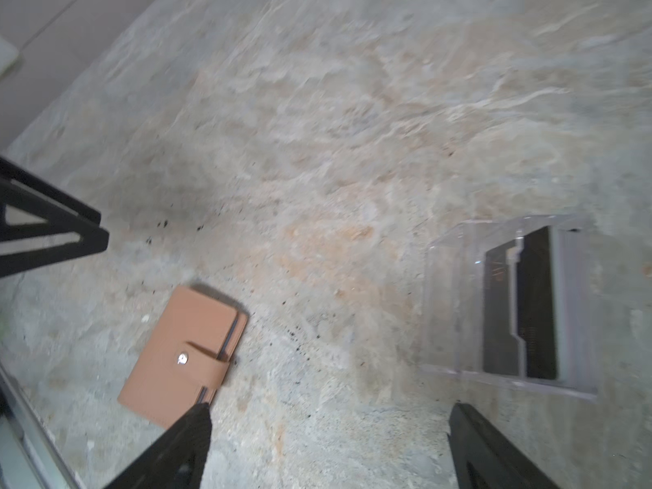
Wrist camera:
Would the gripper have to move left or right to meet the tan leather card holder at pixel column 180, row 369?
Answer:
Left.
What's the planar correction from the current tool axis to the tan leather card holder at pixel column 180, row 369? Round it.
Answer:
Left by 0.14 m; down by 0.10 m.
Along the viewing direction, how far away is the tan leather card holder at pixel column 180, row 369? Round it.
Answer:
Around 0.25 m.
